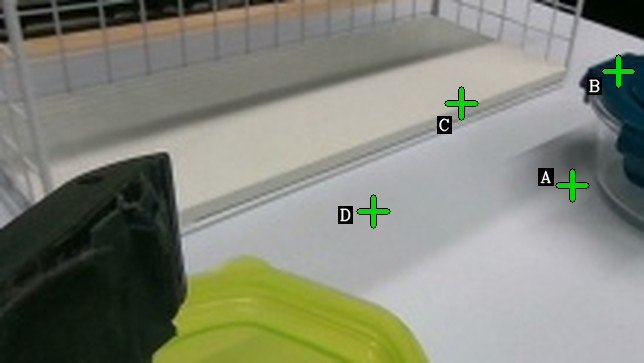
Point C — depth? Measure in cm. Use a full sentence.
The distance from the camera to point C is 43.8 centimetres.
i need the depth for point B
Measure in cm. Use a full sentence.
Along the camera's viewing axis, point B is 35.8 centimetres out.
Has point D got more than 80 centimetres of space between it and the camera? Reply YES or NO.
NO.
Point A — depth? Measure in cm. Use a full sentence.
The distance between the lens and point A is 37.3 centimetres.
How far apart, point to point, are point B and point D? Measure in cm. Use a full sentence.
Between point B and point D, the distance is 17.2 centimetres.
